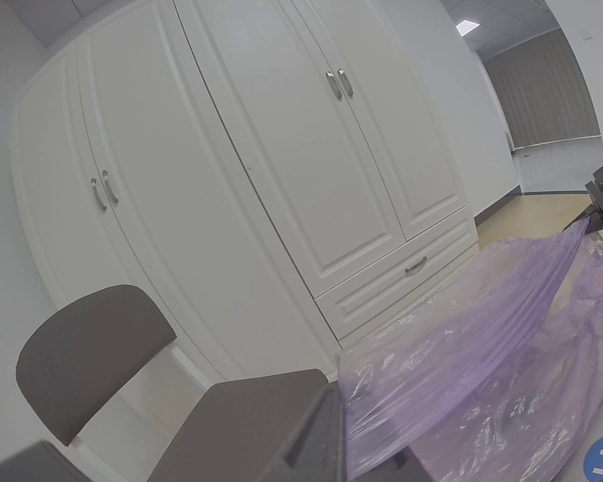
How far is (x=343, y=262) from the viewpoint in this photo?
70.5 cm

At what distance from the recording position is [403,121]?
721mm

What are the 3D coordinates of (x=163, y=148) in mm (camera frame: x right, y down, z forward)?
(-399, -269, 582)

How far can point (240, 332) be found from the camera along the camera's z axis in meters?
0.649

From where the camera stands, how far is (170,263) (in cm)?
60.1

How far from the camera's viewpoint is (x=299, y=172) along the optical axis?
66.3 centimetres

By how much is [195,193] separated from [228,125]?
216 millimetres

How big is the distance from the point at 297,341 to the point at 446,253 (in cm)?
69.0

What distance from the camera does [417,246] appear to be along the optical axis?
0.752 m

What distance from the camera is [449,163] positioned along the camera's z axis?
773 mm

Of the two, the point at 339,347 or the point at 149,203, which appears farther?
the point at 339,347

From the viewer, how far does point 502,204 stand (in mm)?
1587

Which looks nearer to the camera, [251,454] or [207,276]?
[251,454]

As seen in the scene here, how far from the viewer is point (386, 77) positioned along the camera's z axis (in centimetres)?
69.9

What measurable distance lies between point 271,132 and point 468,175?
5.509 feet

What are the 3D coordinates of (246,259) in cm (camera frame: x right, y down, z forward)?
(-16.1, 5.1, 64.5)

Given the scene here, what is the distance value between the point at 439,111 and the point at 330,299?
1668 mm

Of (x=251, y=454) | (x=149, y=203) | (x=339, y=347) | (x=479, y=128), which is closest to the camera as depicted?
(x=251, y=454)

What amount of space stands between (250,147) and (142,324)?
54.4 cm

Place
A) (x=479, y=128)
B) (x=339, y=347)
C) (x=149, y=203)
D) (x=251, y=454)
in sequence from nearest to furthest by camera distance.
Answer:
1. (x=251, y=454)
2. (x=149, y=203)
3. (x=339, y=347)
4. (x=479, y=128)

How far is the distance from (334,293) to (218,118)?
642 mm

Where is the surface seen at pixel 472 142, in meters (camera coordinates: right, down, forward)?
(1.396, -0.907, 1.466)

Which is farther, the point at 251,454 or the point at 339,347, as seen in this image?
the point at 339,347
